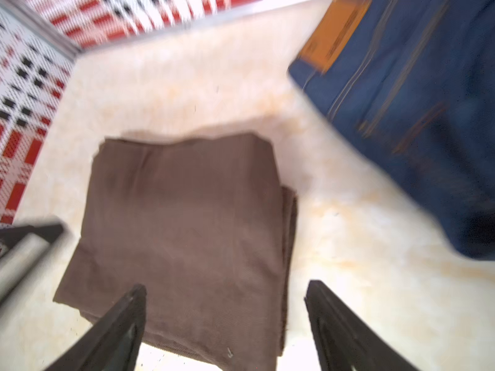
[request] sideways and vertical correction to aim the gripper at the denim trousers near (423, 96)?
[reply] 0.165 m right; 0.071 m up
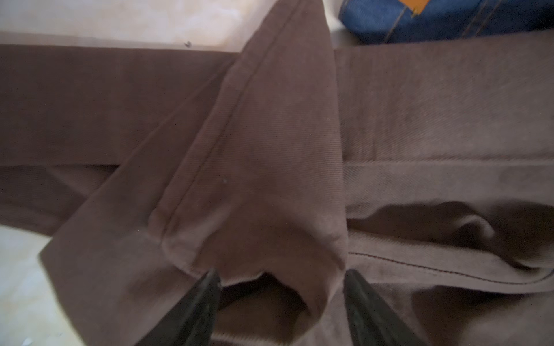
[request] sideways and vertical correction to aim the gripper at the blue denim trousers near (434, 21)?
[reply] 0.107 m right; 0.114 m up
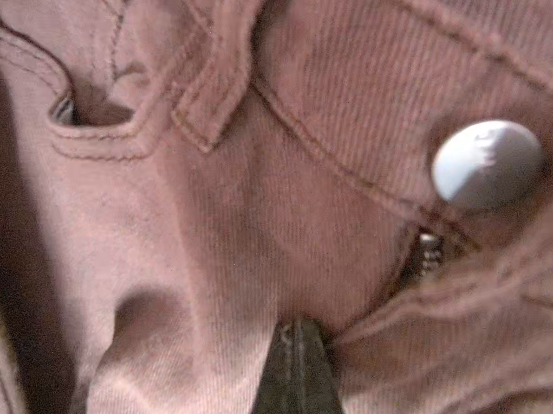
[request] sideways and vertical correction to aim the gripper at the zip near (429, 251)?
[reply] 0.037 m right; 0.033 m up
